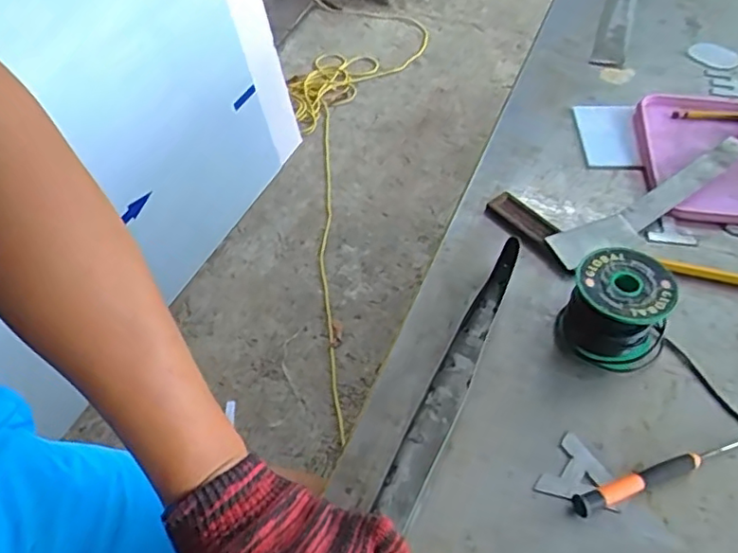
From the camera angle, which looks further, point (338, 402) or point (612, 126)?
point (338, 402)

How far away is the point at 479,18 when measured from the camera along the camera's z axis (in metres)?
2.300

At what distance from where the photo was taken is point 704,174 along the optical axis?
638 mm

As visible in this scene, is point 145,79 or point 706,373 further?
point 145,79

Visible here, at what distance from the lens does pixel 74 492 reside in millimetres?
419

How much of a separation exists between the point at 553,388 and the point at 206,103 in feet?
4.805

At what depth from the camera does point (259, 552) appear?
1.075ft

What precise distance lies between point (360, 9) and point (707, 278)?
82.57 inches

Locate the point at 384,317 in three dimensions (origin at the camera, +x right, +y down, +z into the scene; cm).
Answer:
(3.5, 10.0, 146.1)

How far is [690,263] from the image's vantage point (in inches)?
22.25

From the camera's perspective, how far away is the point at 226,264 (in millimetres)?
1556

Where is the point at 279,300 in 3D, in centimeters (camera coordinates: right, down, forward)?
(-22.3, 6.0, 149.3)

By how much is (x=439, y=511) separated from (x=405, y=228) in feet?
4.274

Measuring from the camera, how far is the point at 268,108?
1.710 m

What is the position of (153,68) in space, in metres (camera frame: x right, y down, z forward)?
(-0.586, -0.566, 1.608)

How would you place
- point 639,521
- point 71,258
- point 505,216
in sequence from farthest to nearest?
point 505,216 → point 639,521 → point 71,258

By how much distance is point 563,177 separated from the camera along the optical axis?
25.75 inches

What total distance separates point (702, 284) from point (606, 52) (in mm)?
383

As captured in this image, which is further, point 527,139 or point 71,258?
point 527,139

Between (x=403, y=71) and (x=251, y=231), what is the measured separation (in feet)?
2.822

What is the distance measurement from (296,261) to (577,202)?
103.2cm

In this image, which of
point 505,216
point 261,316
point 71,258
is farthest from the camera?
point 261,316

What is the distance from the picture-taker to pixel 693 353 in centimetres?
50.1
